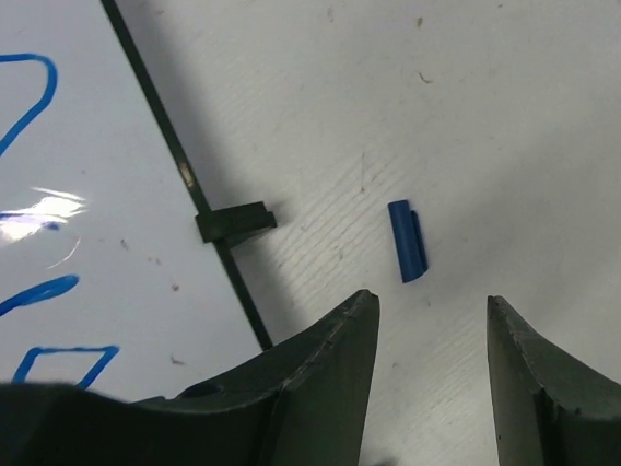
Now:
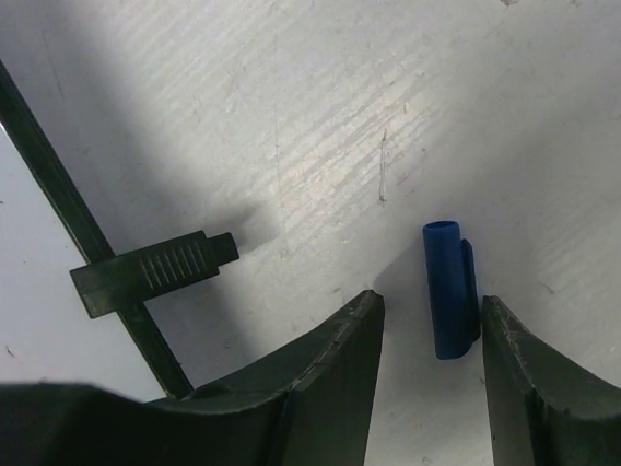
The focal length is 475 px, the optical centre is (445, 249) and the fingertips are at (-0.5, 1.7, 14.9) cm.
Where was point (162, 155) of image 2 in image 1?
[233, 169]
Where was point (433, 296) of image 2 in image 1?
[397, 245]
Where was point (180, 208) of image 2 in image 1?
[242, 198]
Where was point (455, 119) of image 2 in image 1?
[403, 143]
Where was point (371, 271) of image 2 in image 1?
[358, 234]
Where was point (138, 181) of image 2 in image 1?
[217, 183]
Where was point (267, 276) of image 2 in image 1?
[292, 241]
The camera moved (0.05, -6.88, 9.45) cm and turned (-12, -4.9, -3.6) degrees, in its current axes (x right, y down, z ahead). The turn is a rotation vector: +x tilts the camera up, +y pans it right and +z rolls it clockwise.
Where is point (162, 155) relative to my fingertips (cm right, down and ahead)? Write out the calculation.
In image 1: (233, 169)
Lens distortion: small
With the camera's turn undone = (233, 169) rotated by (12, 4.9, 3.6) degrees = (277, 53)
Shift in x = 277 - 162 = 115 px
Pixels from centre = 277 - 445 = -168 px
Depth = (focal length * move right - pixels from centre * move ahead) / shift = (475 * 0.05 - (-168) * 9.45) / 115 = (23.75 - (-1587.6)) / 115 = 1611.35 / 115 = 14.0 cm
Right of the camera: about -8.5 cm
Down from the camera: about -2.8 cm
Offset = (right, down, depth) - fingertips = (-8.5, -2.8, 14.0) - (-0.5, 1.7, 14.9) = (-8.0, -4.5, -0.9) cm
Between the fingers? no
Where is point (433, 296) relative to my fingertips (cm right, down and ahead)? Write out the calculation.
In image 1: (397, 245)
Lens distortion: small
With the camera's turn undone = (397, 245) rotated by (12, 4.9, 3.6) degrees = (441, 142)
Shift in y = 142 - 296 = -154 px
Pixels from centre = 142 - 249 = -107 px
Depth = (focal length * move down - pixels from centre * move ahead) / shift = (475 * (-6.88) - (-107) * 9.45) / (-154) = (-3268 - (-1011.15)) / (-154) = -2256.85 / (-154) = 14.7 cm
Right of the camera = (x - centre x) * depth / focal length = (433 - 445) * 14.7 / 475 = -0.4 cm
Down from the camera = (y - centre y) * depth / focal length = (296 - 249) * 14.7 / 475 = 1.5 cm
Offset = (right, down, depth) - fingertips = (-0.4, 1.5, 14.7) - (-0.5, 1.7, 14.9) = (0.1, -0.2, -0.2) cm
Between the fingers? yes
